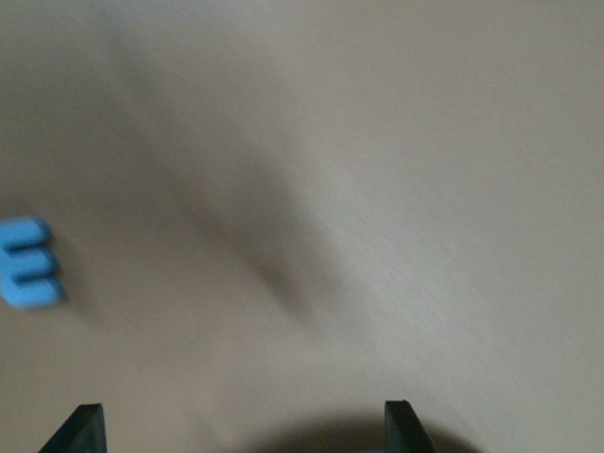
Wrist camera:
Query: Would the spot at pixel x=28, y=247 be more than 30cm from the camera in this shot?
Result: No
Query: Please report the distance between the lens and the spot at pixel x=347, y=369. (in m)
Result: 0.224m from the camera.
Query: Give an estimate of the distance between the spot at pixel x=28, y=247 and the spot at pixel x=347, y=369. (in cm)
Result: roughly 15.4cm
